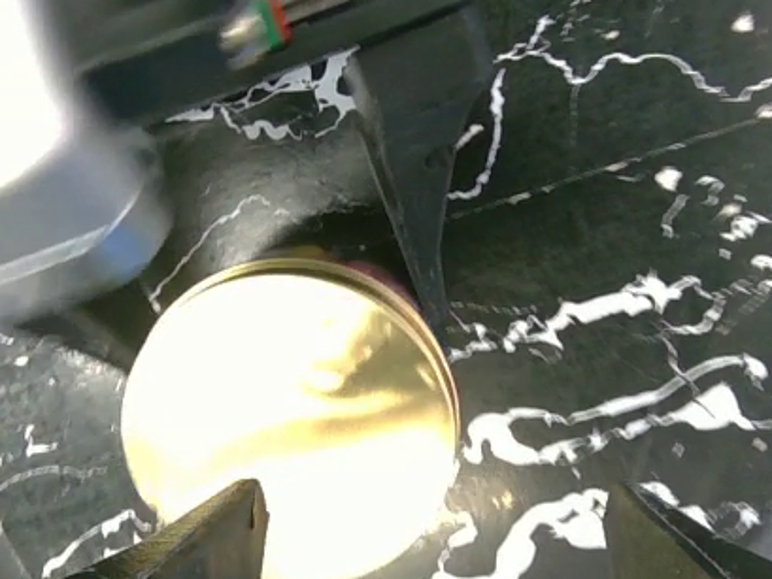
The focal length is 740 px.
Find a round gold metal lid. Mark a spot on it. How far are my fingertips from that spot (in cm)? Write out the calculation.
Where the fingertips would meet: pixel (434, 494), depth ≈ 14.9 cm
Round gold metal lid: pixel (291, 372), depth ≈ 17.6 cm
Forward = object depth − fingertip depth = 17.6 − 14.9 = 2.7 cm
Right of the fingertips ≈ -3.4 cm
Down from the fingertips ≈ -2.6 cm
Straight-line distance = √(forward² + right² + down²) = √(2.7² + (-3.4)² + (-2.6)²) = 5.1 cm
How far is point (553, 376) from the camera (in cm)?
25.2
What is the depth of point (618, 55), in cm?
22.3
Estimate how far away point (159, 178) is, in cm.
22.9
